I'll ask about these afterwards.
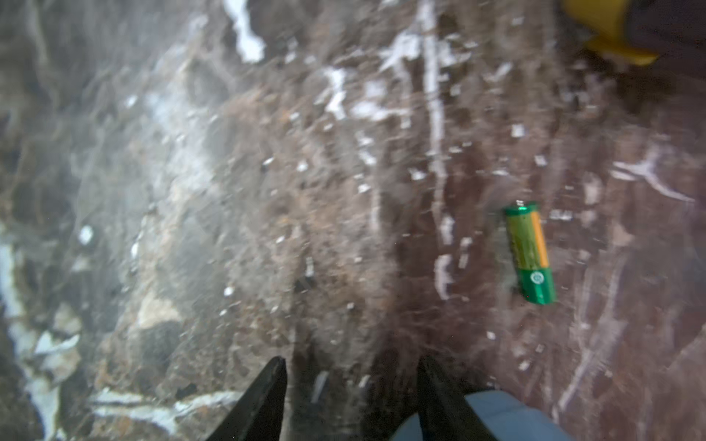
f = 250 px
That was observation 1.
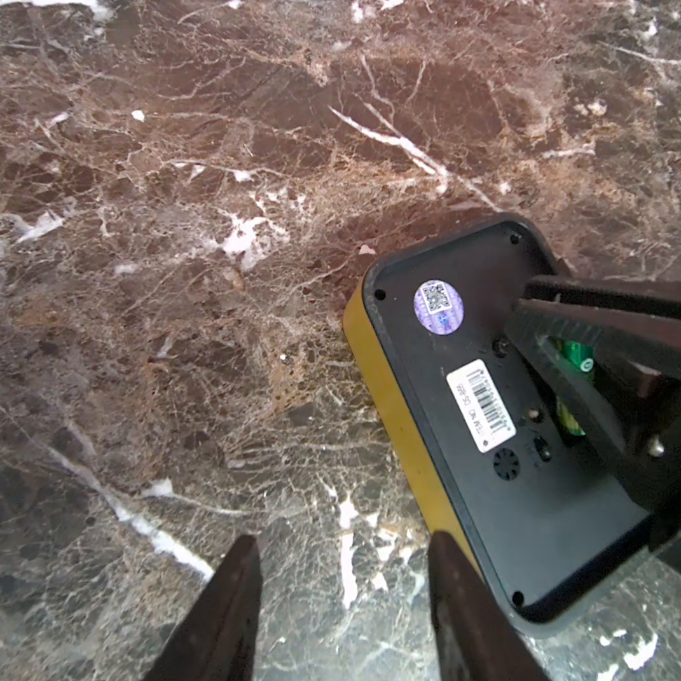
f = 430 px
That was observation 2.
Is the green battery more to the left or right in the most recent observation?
right
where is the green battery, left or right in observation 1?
right
